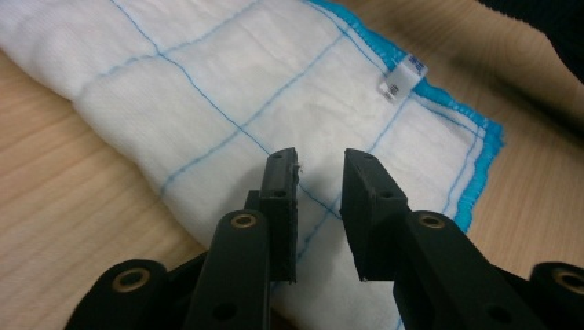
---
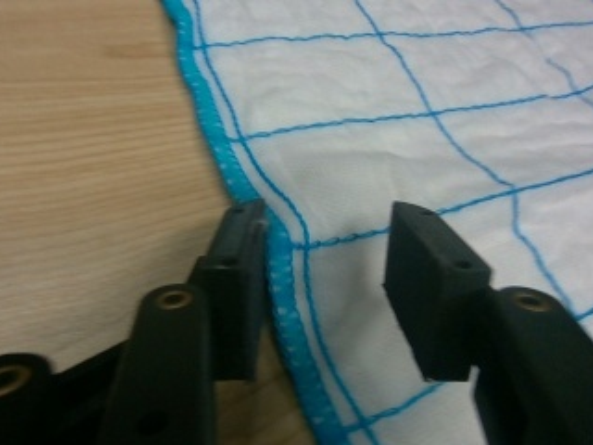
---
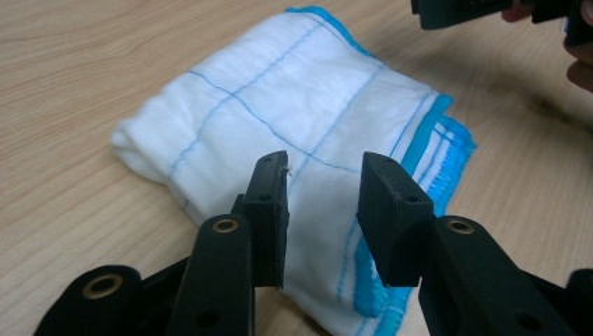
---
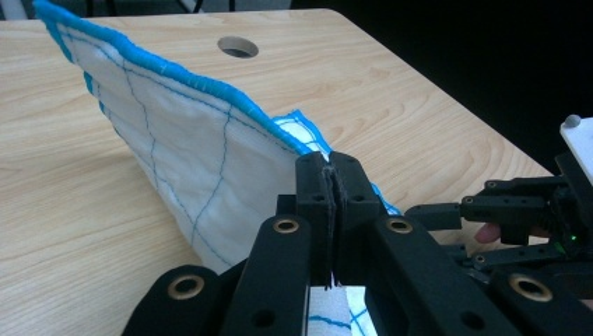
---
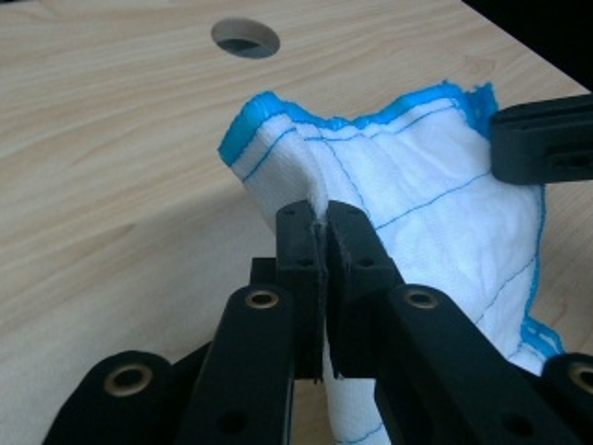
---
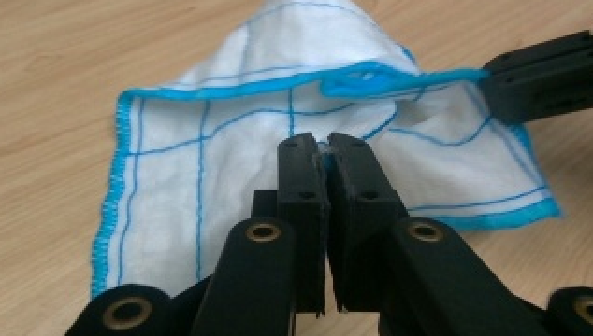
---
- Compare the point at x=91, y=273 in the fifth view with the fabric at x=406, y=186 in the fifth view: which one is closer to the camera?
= fabric at x=406, y=186 in the fifth view
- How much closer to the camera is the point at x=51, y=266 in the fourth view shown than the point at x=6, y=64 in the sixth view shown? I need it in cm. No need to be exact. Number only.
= 6
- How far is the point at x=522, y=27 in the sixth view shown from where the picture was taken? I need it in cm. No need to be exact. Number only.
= 29
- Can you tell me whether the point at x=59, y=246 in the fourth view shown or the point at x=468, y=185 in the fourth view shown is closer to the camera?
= point at x=59, y=246 in the fourth view shown
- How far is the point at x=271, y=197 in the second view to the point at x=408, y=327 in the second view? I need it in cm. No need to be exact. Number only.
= 6
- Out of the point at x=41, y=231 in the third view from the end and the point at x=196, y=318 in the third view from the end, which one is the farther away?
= point at x=41, y=231 in the third view from the end
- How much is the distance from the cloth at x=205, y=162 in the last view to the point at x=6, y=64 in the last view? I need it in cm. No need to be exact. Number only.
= 15
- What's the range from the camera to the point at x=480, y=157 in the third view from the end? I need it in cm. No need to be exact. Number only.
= 36
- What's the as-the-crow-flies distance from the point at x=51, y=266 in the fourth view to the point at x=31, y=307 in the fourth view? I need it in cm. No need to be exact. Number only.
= 2
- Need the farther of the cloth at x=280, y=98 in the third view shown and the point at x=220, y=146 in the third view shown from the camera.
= cloth at x=280, y=98 in the third view shown
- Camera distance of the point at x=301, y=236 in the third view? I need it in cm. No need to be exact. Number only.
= 12
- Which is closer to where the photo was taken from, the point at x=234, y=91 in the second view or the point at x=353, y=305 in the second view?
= point at x=353, y=305 in the second view
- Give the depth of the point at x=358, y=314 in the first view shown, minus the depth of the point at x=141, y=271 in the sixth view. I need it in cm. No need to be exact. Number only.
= -6
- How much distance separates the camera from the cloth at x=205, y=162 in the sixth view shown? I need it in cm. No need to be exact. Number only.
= 19
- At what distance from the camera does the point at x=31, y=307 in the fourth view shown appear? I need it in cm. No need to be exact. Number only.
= 15
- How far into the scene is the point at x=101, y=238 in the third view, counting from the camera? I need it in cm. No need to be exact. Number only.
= 12
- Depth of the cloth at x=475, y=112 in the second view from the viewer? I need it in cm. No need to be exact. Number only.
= 17
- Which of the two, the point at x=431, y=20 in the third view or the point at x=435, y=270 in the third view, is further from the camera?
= point at x=431, y=20 in the third view
